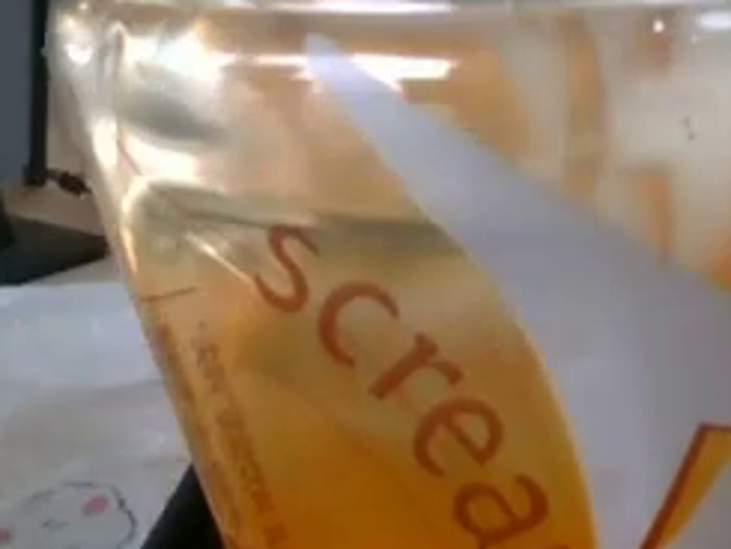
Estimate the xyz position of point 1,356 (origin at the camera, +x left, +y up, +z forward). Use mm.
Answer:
(201, -47, 555)

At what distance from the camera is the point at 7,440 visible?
1.772 feet

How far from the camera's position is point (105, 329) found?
1.936 ft

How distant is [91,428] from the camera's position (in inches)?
21.67

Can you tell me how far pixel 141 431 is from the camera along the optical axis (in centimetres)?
54.6

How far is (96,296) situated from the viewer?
584 millimetres

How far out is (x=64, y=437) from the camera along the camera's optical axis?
0.54m

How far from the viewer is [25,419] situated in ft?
1.83

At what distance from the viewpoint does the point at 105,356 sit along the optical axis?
59.4cm

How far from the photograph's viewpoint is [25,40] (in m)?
0.73
